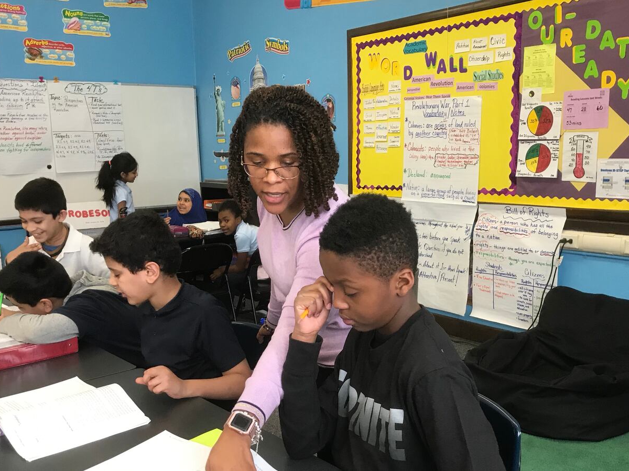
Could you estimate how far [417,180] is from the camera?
3.65 metres

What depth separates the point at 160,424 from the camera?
120 cm

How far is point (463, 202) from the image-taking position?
3.39 metres

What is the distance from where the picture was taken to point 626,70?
2638 mm

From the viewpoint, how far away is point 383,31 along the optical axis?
3.76 metres

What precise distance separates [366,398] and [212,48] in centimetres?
545

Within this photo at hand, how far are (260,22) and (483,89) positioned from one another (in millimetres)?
2748

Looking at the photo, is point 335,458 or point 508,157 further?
point 508,157

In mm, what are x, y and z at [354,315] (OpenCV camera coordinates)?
(76, 153, 1014)

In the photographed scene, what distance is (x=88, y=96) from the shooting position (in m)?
5.33

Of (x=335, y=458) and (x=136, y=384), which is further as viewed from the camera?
(x=136, y=384)

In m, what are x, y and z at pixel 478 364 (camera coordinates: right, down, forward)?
(0.86, 0.68, 2.76)

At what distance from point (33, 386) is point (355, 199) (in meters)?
1.02

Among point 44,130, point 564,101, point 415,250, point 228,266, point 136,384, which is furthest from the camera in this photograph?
point 44,130

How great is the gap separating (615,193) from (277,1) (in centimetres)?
349

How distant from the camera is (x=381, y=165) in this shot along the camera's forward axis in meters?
3.92

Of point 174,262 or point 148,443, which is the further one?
point 174,262

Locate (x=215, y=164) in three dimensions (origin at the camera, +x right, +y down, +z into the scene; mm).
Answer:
(-1114, -808, 6036)

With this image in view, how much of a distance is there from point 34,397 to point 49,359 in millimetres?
313

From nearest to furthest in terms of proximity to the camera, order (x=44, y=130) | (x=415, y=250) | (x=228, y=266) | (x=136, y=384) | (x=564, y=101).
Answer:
(x=415, y=250) < (x=136, y=384) < (x=564, y=101) < (x=228, y=266) < (x=44, y=130)

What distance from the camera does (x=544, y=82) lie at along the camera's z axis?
2928 mm

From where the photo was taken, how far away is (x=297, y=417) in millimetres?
1023

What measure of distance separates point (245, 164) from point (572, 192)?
7.40 ft
